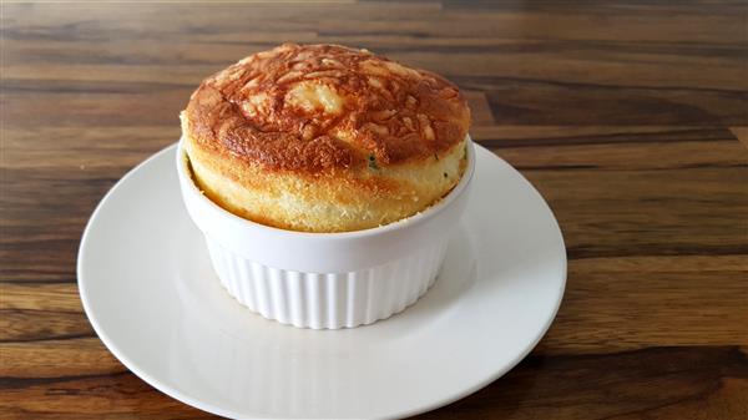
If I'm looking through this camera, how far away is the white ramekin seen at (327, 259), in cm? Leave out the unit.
34.7
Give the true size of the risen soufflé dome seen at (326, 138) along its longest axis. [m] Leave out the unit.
0.091
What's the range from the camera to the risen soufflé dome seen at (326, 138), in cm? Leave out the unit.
34.2
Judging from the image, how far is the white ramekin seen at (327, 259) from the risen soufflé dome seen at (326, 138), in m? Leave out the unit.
0.039
